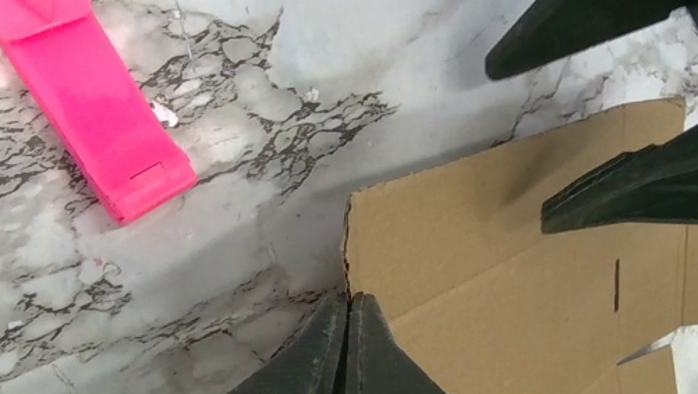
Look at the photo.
What's the range from the camera to point [585, 75] (centimetres)? Tell me briefly.
The estimated depth of point [585, 75] from the camera is 31.5cm.

Does the gap between the lens and point [277, 215] exceed 10cm?
yep

Along the viewing direction, how far away is point [424, 95] (centimetres)? Tell me briefly.
Measured from the camera, point [424, 95] is 25.3cm away.

Compute the depth of point [325, 244] in camera coordinates. Answer in centimetres. Tell me briefly.
The camera sees point [325, 244] at a depth of 22.2cm.

Distance of point [399, 318] from the lens (centimetres)? Tell me briefly.
The range from the camera to point [399, 318] is 18.9cm.

Depth reading at point [184, 73] (centimetres)? Tell me briefly.
In this image, the depth of point [184, 73] is roughly 19.8cm.

